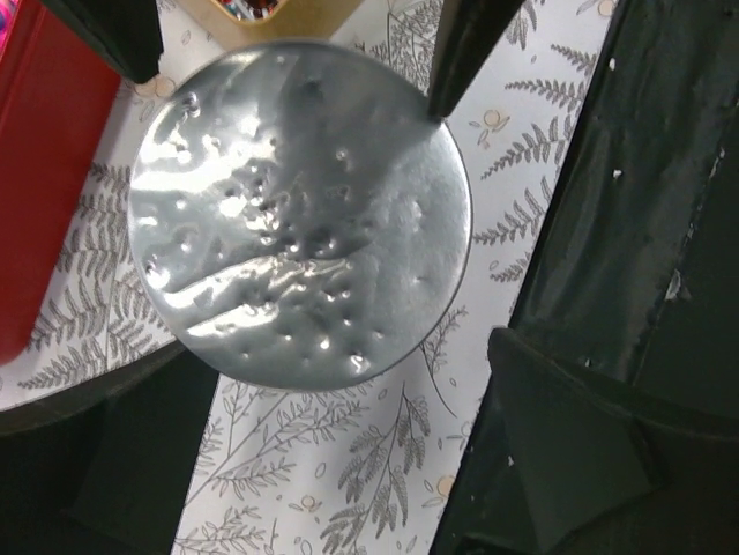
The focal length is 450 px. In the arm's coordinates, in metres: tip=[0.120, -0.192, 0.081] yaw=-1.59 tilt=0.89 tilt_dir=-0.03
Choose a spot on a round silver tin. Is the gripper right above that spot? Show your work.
Round silver tin: at (301, 213)
Where the gripper would land: (356, 336)
Offset right in the image ≈ -0.013 m
Offset up in the image ≈ 0.033 m
Image right, in the arm's axes = (cos(yaw), sin(yaw)) = (cos(-1.59), sin(-1.59)) = (-0.019, -1.000)
Image up, in the arm's axes = (-sin(yaw), cos(yaw)) = (1.000, -0.019)
Move = offset right · image right + offset up · image up = -0.013 · (-0.019, -1.000) + 0.033 · (1.000, -0.019) = (0.033, 0.012) m
New position = tip + move = (0.120, -0.192) + (0.033, 0.012) = (0.153, -0.180) m
Length of the move = √(0.033² + 0.012²) = 0.035 m
Lined up (within 0.02 m)? 0.035 ≥ 0.02, so no
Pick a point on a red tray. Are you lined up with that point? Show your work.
Red tray: at (58, 89)
Where the gripper would land: (356, 336)
Offset right in the image ≈ -0.118 m
Offset up in the image ≈ 0.093 m
Image right, in the arm's axes = (cos(yaw), sin(yaw)) = (cos(-1.59), sin(-1.59)) = (-0.019, -1.000)
Image up, in the arm's axes = (-sin(yaw), cos(yaw)) = (1.000, -0.019)
Move = offset right · image right + offset up · image up = -0.118 · (-0.019, -1.000) + 0.093 · (1.000, -0.019) = (0.095, 0.116) m
New position = tip + move = (0.120, -0.192) + (0.095, 0.116) = (0.215, -0.076) m
Length of the move = √(0.095² + 0.116²) = 0.150 m
Lined up (within 0.02 m)? 0.150 ≥ 0.02, so no
